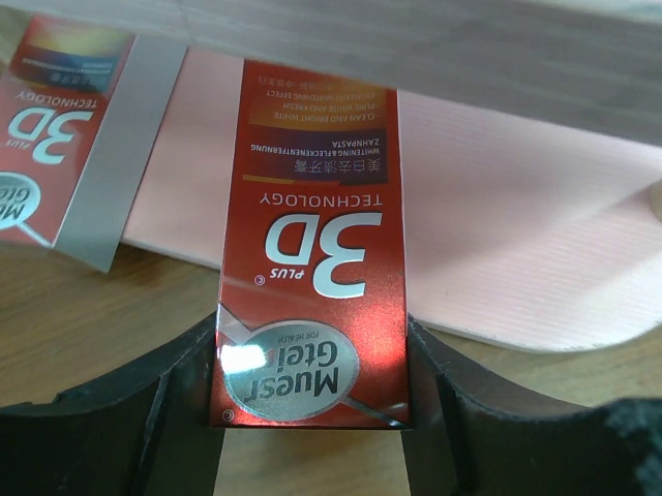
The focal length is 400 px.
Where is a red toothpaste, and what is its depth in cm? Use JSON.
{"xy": [311, 335], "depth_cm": 11.3}
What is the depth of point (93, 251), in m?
0.18
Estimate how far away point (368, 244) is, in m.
0.12
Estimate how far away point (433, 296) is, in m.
0.19
